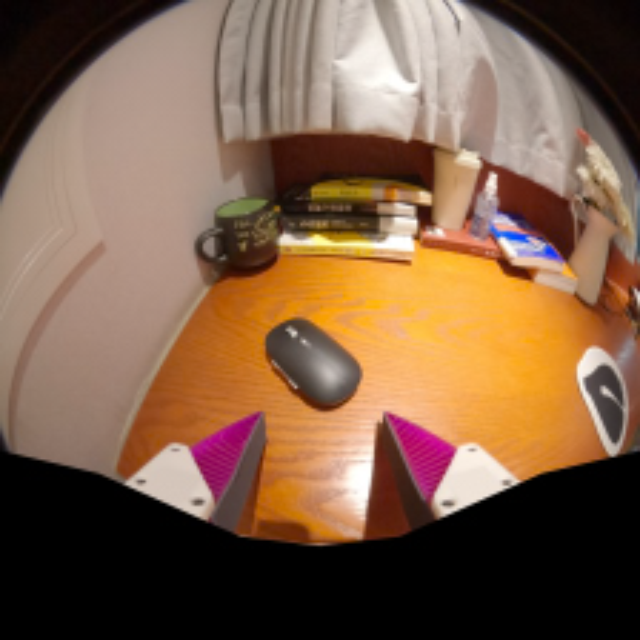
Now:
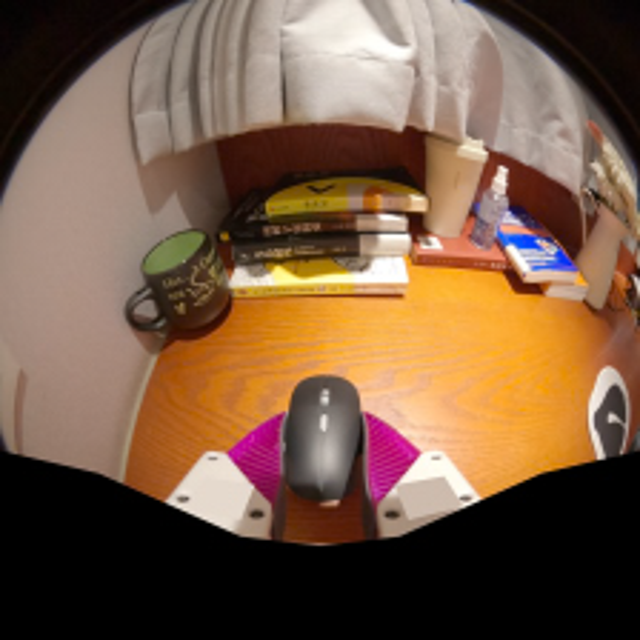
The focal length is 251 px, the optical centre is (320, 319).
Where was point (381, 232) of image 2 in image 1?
[395, 216]
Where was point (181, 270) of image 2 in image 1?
[250, 217]
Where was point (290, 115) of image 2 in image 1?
[337, 126]
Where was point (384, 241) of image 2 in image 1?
[397, 222]
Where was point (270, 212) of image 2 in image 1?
[313, 195]
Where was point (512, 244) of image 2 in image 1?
[504, 237]
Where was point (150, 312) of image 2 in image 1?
[210, 252]
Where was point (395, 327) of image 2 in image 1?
[402, 280]
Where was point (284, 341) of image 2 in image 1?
[317, 281]
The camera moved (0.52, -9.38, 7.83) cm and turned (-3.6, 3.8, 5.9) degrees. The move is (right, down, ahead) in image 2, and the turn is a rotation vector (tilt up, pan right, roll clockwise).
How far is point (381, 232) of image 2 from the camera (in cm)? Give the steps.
Match in image 1: (395, 216)
Lens distortion: too large to triangulate
Depth ≈ 28.0 cm
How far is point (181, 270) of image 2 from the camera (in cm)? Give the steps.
Match in image 1: (250, 217)
Lens distortion: too large to triangulate
Depth ≈ 20.2 cm
